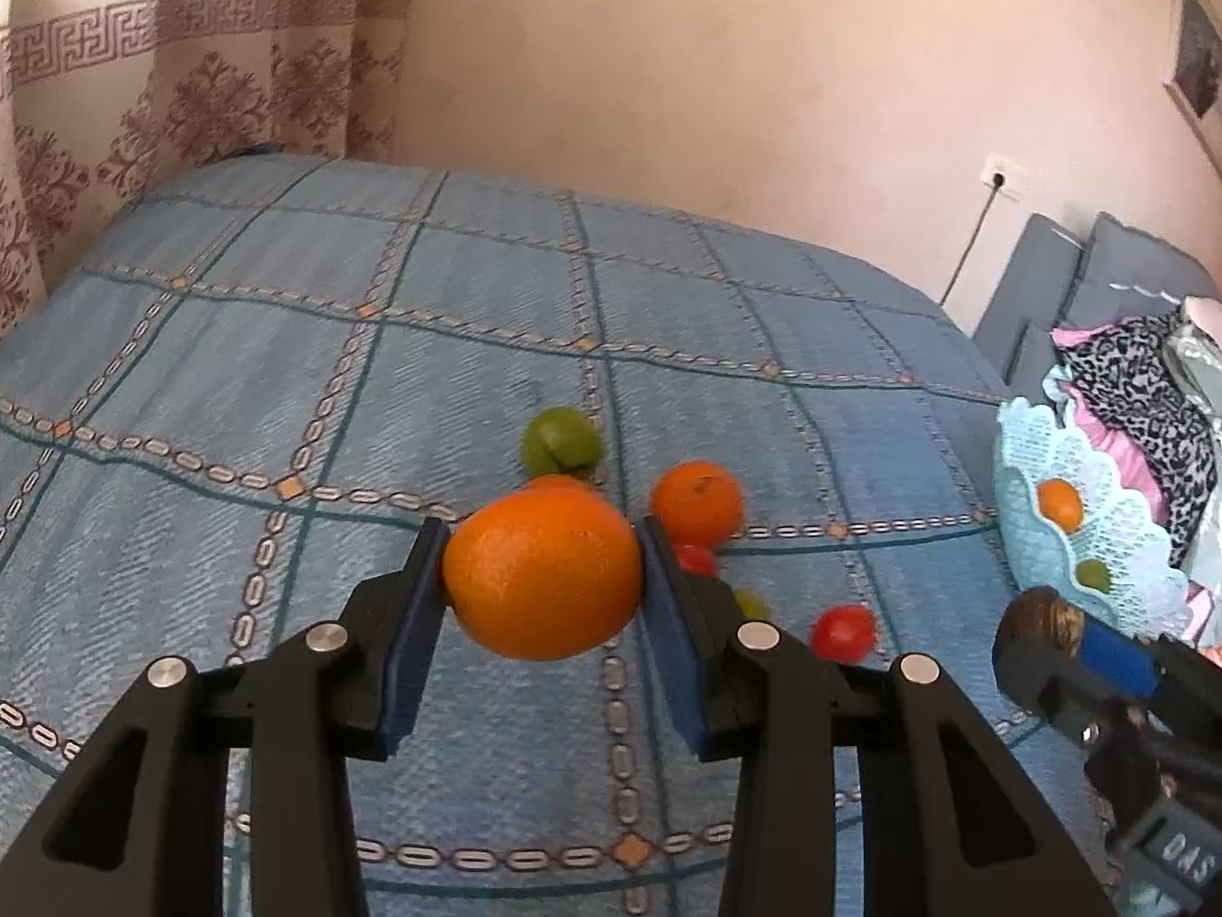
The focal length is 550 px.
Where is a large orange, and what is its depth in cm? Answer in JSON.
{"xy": [544, 572], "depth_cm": 9.9}
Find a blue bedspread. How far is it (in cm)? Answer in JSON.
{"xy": [279, 355], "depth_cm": 25.8}
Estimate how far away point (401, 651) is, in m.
0.079
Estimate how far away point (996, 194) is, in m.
1.062
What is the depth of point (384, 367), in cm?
26.9
